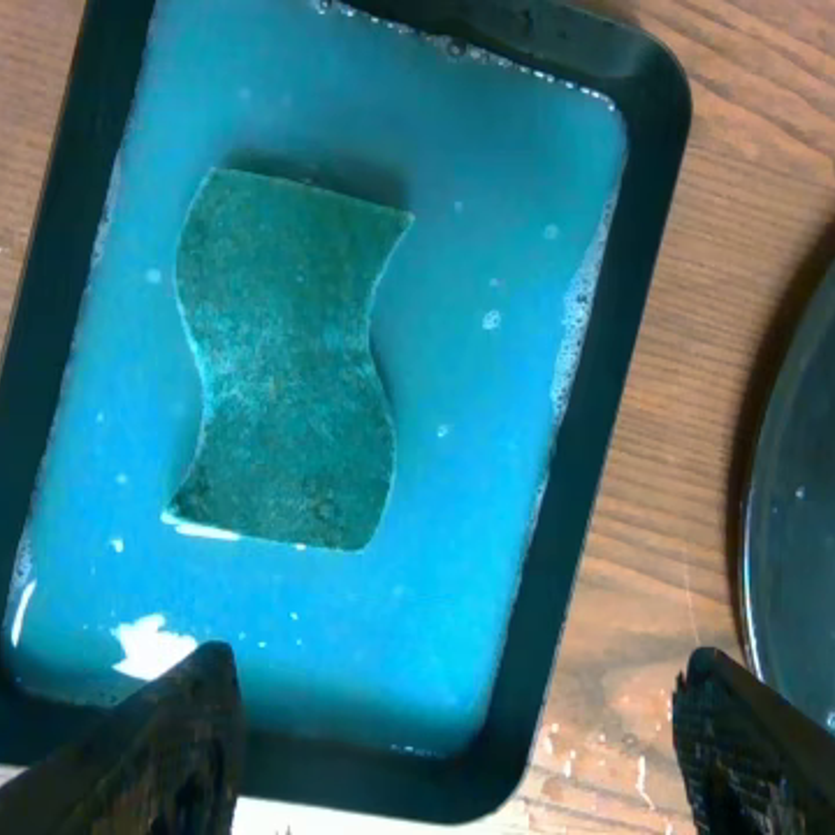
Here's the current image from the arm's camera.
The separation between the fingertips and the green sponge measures 16.7 cm.
